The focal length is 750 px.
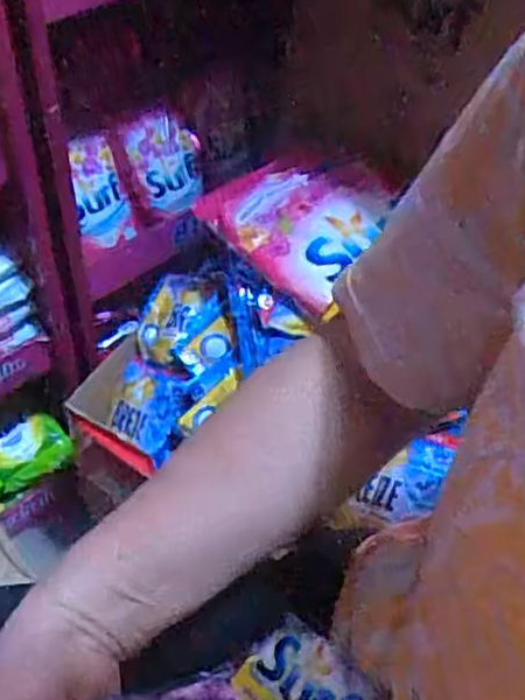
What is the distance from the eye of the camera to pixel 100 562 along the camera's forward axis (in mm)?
356

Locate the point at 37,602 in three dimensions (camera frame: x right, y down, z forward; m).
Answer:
(-0.106, 0.119, 0.349)

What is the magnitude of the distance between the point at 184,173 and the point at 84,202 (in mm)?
123

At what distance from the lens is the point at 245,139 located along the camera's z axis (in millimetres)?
830

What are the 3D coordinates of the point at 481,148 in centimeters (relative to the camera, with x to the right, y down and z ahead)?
(7.5, -6.9, 26.5)

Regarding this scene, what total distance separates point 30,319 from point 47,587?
0.433 meters

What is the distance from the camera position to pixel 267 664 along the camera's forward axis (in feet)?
1.251

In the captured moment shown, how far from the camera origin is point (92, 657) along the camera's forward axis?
34.8cm

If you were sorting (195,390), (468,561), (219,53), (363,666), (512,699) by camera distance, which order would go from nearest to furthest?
(512,699) < (468,561) < (363,666) < (195,390) < (219,53)

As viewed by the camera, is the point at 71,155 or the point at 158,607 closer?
the point at 158,607

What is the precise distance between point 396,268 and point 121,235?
482 millimetres

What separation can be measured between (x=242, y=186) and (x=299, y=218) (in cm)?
6.8

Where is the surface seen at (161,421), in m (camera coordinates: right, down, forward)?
(-0.090, 0.064, 0.668)

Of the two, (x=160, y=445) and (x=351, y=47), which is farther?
(x=351, y=47)

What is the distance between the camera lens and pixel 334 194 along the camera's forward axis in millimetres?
658

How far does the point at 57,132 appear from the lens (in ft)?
2.193

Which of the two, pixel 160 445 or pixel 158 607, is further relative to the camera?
pixel 160 445

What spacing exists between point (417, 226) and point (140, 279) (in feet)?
1.820

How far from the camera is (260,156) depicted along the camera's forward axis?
2.827 ft

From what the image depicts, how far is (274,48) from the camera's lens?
73.0 centimetres

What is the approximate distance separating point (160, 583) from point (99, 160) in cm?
48.6

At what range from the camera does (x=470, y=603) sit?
0.215 metres

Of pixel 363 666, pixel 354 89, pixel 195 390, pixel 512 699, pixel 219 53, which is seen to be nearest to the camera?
pixel 512 699
